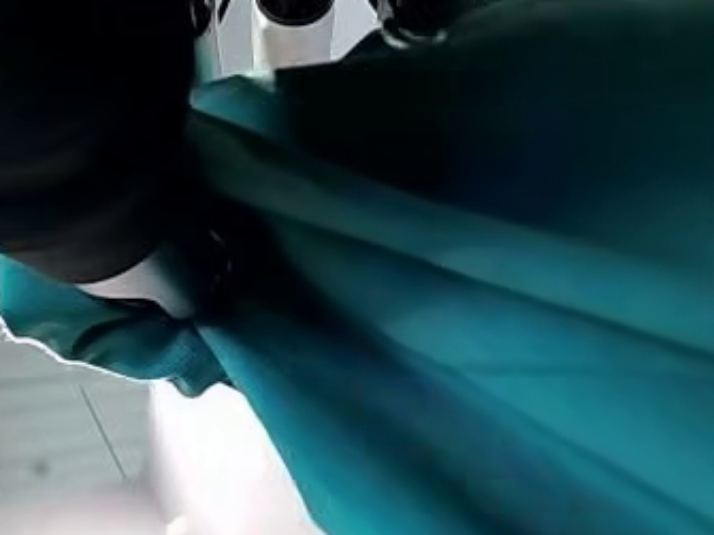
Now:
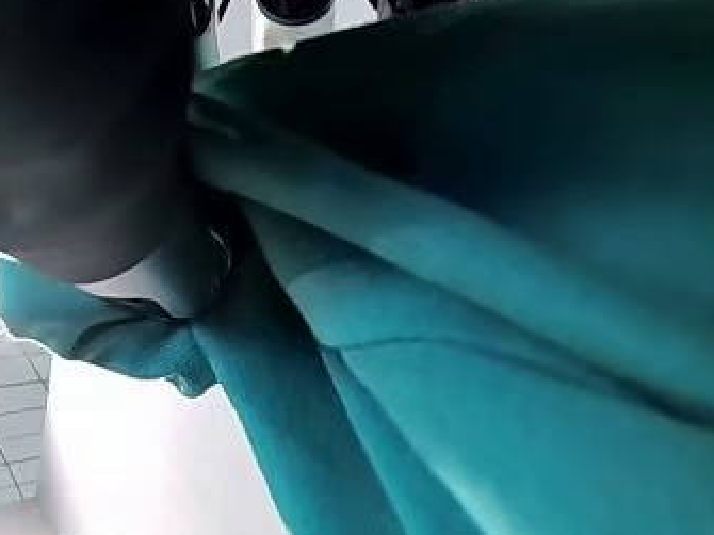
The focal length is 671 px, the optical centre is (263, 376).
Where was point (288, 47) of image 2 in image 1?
moved
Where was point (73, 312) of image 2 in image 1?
on the gripper
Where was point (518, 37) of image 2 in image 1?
on the gripper
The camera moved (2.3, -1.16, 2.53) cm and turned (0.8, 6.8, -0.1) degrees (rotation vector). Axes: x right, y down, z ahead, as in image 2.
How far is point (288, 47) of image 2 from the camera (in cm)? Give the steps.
Same point in image 1: it moved, so can't triangulate
Depth by eye ≈ 10.0 cm
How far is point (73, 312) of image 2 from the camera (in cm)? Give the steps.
Same point in image 1: it moves with the camera, so can't triangulate
Depth by eye ≈ 11.2 cm
